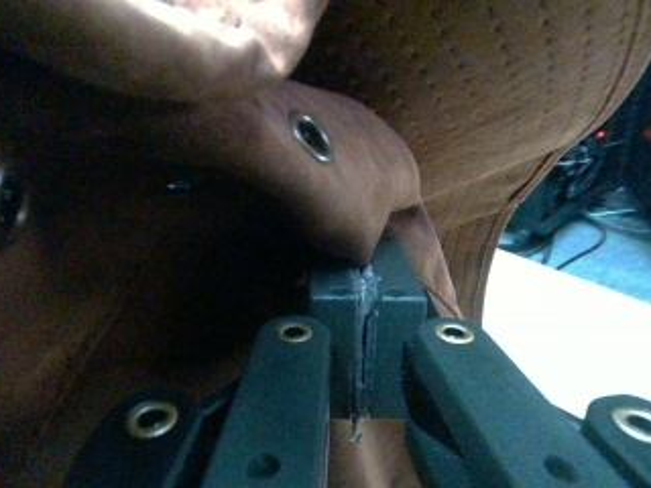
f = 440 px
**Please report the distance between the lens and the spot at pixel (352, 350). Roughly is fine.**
9 centimeters

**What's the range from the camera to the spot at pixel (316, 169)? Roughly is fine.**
8 centimeters

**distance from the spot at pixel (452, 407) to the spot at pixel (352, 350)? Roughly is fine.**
3 centimeters

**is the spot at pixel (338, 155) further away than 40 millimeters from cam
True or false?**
True

